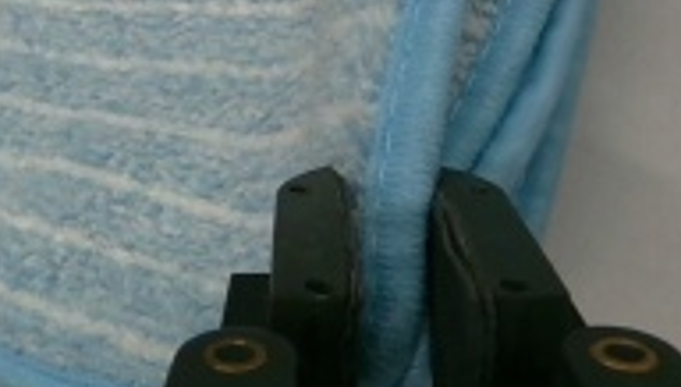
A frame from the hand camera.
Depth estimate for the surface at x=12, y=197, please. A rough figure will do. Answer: Looks like 16cm.
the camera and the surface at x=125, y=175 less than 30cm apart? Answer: Yes.
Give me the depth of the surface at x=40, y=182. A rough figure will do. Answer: 16cm.
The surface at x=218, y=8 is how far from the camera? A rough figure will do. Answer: About 16cm.
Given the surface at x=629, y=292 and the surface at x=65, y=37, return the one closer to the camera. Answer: Going with the surface at x=629, y=292.
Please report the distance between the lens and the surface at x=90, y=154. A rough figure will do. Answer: It's about 16cm away.
